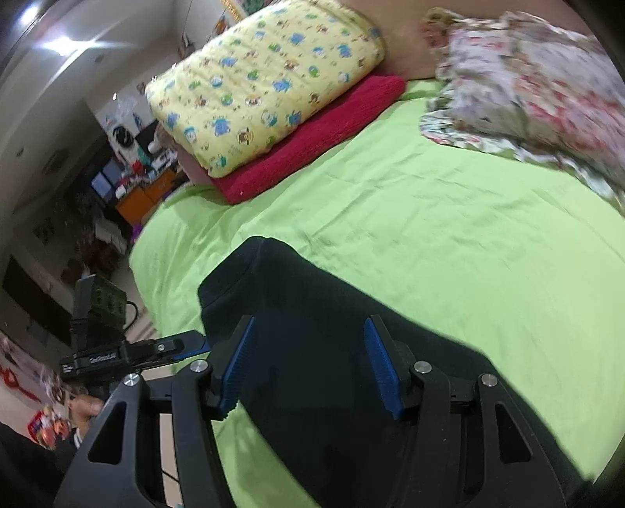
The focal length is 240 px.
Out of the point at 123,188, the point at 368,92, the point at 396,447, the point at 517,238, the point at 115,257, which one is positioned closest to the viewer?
the point at 396,447

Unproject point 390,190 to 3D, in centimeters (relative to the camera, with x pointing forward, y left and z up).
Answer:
(27.6, -9.7, 8.5)

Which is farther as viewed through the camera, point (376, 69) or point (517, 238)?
point (376, 69)

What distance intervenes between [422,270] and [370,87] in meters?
0.407

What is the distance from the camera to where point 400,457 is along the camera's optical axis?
0.112 metres

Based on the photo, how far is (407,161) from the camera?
29.3 centimetres

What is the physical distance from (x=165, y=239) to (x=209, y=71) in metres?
0.335

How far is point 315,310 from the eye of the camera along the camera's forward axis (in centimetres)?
20.1

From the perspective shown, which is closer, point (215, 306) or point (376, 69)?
point (215, 306)

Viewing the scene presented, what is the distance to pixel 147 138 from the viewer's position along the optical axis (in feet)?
5.827

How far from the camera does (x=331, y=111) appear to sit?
1.360 feet

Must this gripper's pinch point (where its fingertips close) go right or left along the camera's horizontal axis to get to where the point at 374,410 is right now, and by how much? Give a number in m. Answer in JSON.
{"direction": "right", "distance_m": 0.043}

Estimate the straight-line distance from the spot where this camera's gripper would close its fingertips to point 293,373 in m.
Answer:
0.080

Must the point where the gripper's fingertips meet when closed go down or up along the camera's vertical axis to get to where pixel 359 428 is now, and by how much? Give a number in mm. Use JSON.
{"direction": "down", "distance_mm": 83}

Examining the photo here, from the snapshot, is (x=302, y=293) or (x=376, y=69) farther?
(x=376, y=69)

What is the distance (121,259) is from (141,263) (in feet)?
11.424

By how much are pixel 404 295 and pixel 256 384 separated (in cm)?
15.1

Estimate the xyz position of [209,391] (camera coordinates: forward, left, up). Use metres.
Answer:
(0.069, 0.035, -0.045)

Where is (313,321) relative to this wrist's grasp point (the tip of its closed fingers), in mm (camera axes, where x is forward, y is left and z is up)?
(69, -1, -16)

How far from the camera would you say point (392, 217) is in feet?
0.824

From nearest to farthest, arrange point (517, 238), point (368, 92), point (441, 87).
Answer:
point (517, 238)
point (441, 87)
point (368, 92)

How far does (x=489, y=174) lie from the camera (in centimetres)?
21.5

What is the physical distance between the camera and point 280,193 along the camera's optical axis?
0.380 metres

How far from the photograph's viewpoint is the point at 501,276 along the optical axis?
158mm

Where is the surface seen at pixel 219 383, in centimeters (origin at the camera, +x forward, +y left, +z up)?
(7.0, 3.1, -4.2)

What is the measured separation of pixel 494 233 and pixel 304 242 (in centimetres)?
21.1

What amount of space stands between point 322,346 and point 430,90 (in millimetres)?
477
